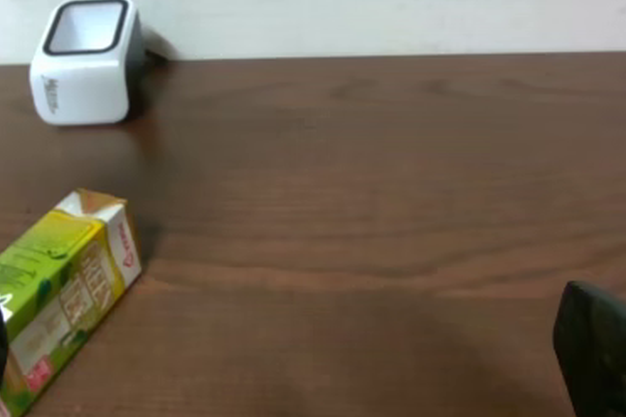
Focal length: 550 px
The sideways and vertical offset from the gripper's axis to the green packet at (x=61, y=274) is 10 centimeters left and 10 centimeters down.
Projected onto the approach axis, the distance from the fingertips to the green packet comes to 14 centimeters.
